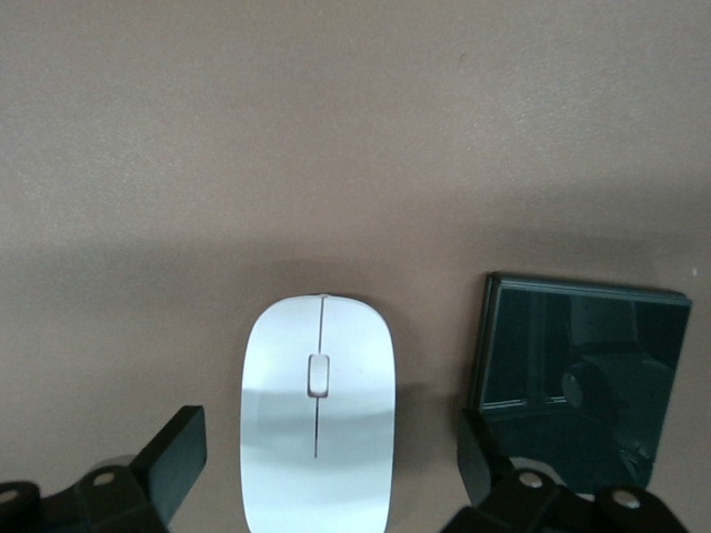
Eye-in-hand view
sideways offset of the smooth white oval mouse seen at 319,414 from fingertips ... left 0.4cm
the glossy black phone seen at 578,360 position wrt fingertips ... right 9.1cm, up 3.0cm, back 0.3cm
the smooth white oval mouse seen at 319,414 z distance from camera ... 15.2cm
